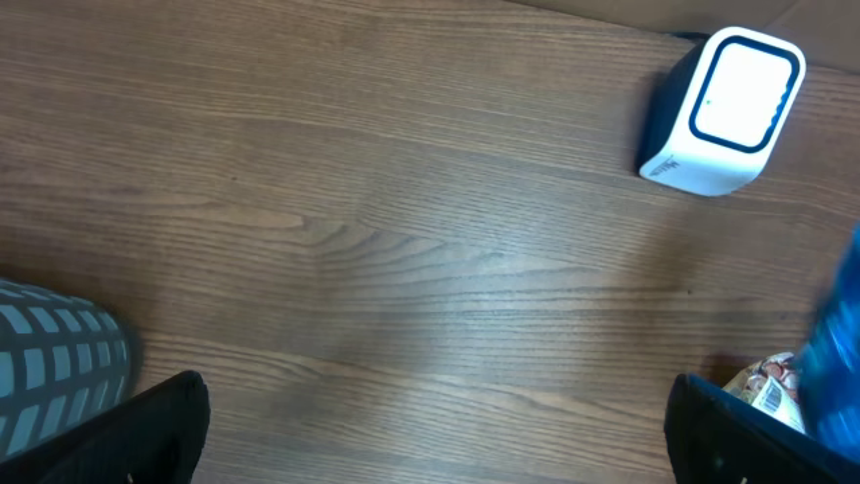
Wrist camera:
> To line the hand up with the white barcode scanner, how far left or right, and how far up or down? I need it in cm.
24.8 to the right / 2.4 up
